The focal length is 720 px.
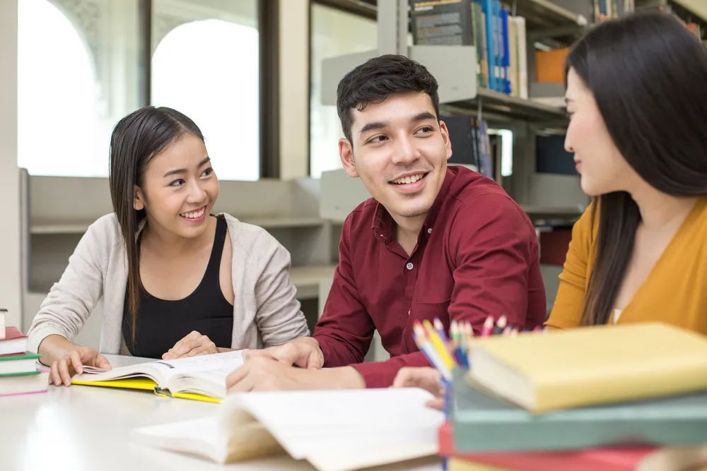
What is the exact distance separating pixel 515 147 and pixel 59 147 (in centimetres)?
239

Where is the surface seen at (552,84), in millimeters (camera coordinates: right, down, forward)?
(927, -705, 3330)

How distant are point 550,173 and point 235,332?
8.62 feet

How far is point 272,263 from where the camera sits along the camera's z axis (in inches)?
66.4

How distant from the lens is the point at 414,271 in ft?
4.53

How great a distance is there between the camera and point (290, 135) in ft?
15.4

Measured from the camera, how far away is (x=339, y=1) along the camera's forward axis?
196 inches

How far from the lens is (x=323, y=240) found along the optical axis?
4094 mm

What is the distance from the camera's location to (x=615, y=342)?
0.54 m

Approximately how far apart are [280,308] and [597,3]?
2716mm

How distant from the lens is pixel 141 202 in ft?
5.52

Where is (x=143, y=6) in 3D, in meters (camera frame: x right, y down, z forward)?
(-1.16, -1.27, 3.96)

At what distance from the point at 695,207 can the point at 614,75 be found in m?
0.24

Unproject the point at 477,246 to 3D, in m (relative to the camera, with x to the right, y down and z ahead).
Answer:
(0.21, 0.02, 1.20)

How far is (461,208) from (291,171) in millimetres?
3451

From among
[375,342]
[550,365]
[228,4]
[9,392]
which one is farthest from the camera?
[228,4]

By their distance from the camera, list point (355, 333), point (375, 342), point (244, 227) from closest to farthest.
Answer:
point (355, 333) < point (244, 227) < point (375, 342)

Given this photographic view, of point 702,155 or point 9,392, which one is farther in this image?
point 9,392

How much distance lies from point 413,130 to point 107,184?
2.39 m

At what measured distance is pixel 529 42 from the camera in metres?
3.68

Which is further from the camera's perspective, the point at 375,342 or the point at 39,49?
the point at 39,49

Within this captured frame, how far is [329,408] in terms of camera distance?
0.68m

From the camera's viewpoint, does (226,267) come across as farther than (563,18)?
No
